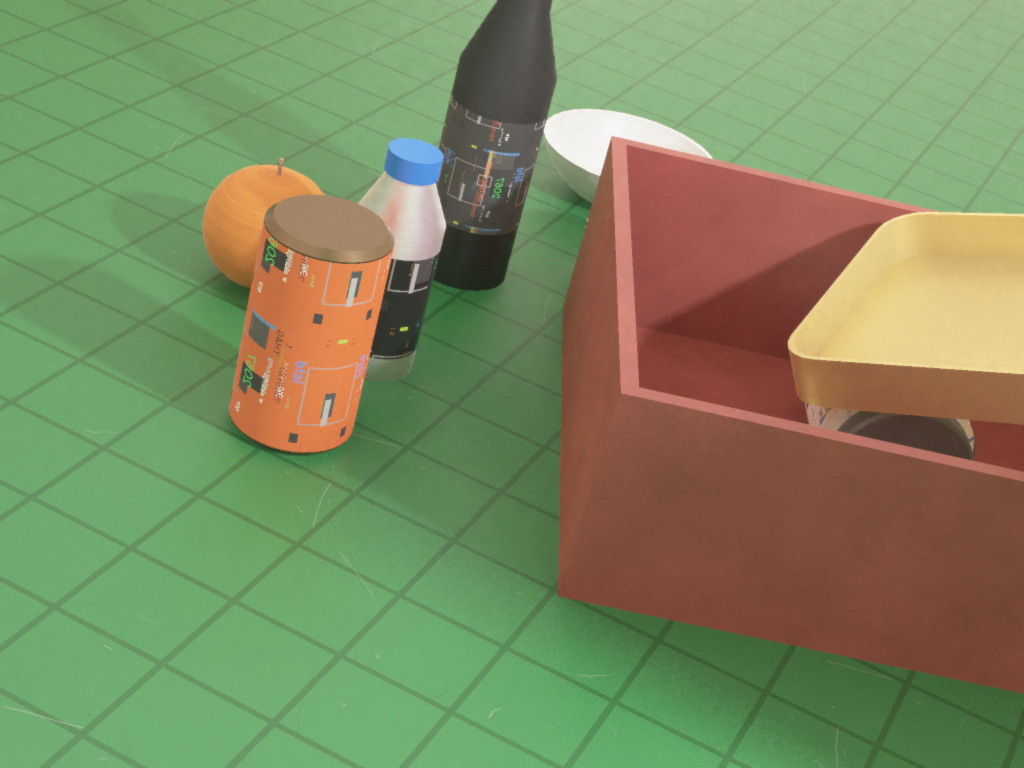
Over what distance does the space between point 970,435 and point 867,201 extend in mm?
180

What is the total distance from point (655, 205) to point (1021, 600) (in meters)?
0.34

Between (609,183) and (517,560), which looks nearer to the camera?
(517,560)

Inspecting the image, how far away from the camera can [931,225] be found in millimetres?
1097

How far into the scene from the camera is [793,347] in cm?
99.0

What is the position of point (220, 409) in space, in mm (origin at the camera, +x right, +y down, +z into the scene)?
(-154, 13, 983)

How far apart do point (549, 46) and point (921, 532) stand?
384 mm

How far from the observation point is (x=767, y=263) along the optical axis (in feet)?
3.74

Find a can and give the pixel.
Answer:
[310, 323]

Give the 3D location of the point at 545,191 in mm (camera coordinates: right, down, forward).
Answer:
(24, -136, 1312)

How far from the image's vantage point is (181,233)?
1136 mm

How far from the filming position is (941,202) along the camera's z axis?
4.818 ft

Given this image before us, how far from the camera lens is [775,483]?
0.88 m

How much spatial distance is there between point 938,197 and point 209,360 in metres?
0.69

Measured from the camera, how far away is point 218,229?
41.86 inches

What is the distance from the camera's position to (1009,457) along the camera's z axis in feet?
3.72

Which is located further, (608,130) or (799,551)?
(608,130)

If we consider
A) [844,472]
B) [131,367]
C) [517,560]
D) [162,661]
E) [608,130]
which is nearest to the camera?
[162,661]
